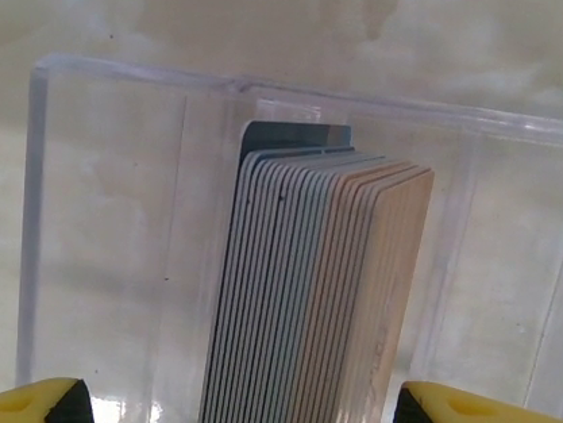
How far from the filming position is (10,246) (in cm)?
14.5

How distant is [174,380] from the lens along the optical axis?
153mm

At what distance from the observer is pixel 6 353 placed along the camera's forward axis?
5.98 inches

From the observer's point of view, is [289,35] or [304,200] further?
[289,35]

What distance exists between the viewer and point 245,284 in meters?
0.082

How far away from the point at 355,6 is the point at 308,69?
19 mm

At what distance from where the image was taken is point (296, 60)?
0.442 feet

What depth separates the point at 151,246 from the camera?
14.5 cm

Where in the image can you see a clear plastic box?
(85, 222)

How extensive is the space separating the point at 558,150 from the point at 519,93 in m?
0.018

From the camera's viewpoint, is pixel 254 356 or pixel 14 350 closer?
pixel 254 356

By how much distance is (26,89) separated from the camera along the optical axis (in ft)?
0.448

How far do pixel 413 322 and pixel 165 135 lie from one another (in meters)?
0.084

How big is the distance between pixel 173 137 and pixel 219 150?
1.3 cm

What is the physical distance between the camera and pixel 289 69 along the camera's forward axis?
135mm

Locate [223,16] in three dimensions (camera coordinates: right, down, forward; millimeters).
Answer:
(-15, -49, 133)

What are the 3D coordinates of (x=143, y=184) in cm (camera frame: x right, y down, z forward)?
(-3.7, -0.7, 14.1)
